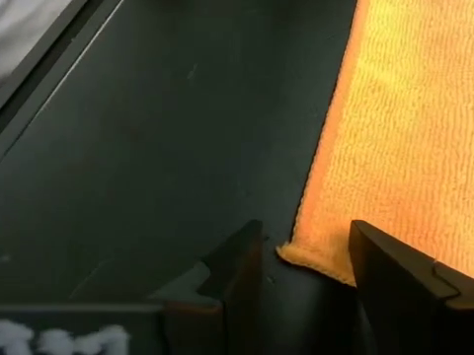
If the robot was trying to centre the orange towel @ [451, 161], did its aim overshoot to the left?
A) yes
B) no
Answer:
A
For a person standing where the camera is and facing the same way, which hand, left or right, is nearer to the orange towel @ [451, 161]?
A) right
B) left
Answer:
A
